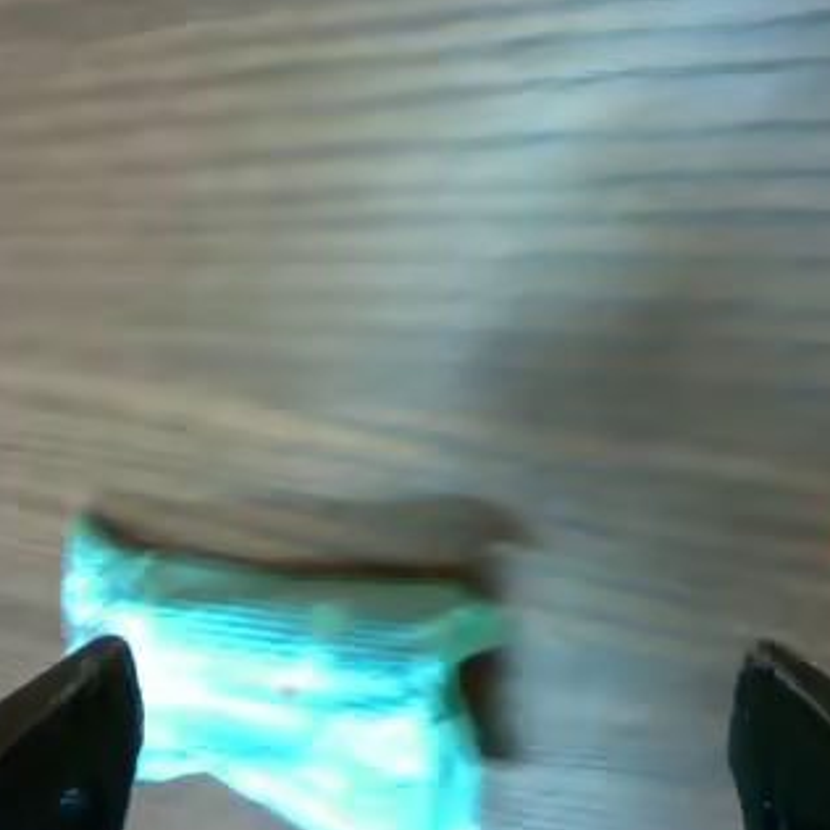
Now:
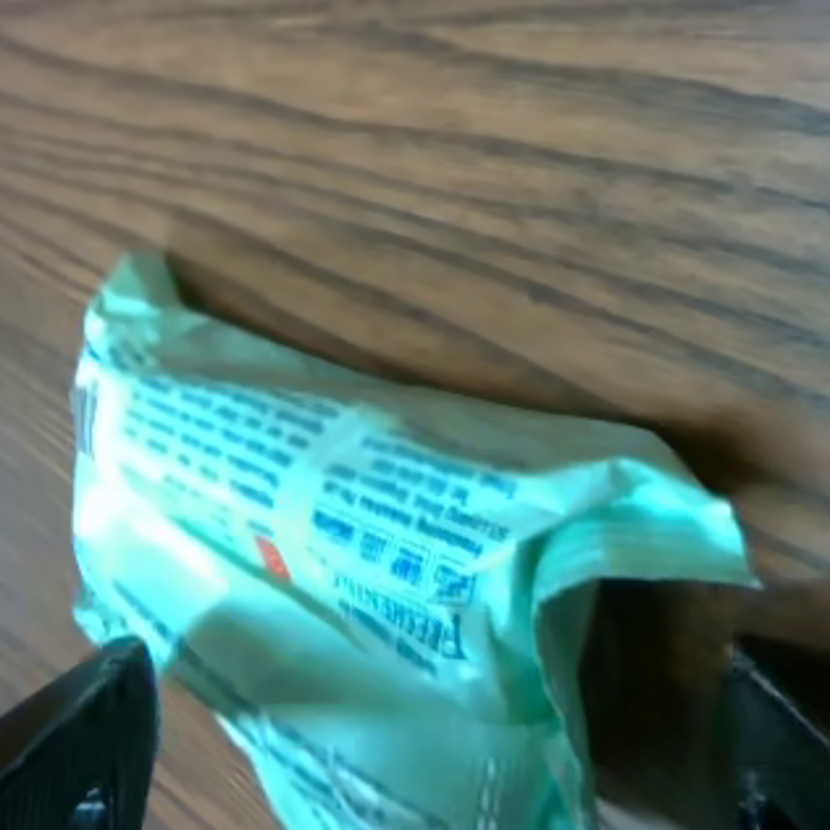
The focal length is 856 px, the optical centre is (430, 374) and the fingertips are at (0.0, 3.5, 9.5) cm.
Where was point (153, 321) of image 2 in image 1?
[119, 567]
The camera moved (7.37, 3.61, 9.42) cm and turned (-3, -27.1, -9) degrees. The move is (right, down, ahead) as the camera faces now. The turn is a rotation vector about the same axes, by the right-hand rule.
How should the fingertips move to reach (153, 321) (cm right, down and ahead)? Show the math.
Match in image 1: (119, 567)
Lens distortion: small
With the camera's turn undone = (119, 567) rotated by (3, 27.1, 9) degrees = (516, 493)
Disparity in x = 516 - 153 = 363 px
Pixels from centre = 516 - 430 = 86 px
Depth = (focal length * move right - pixels from centre * move ahead) / disparity = (856 * 7.37 - 86 * 9.42) / 363 = (6308.72 - 810.12) / 363 = 5498.6 / 363 = 15.1 cm
Right of the camera = (x - centre x) * depth / focal length = (153 - 430) * 15.1 / 856 = -4.9 cm
Down from the camera = (y - centre y) * depth / focal length = (321 - 374) * 15.1 / 856 = -0.9 cm
From the fingertips = (right, down, depth) - fingertips = (-4.9, -0.9, 15.1) - (0.0, 3.5, 9.5) = (-4.9, -4.4, 5.6) cm
Between the fingers? no
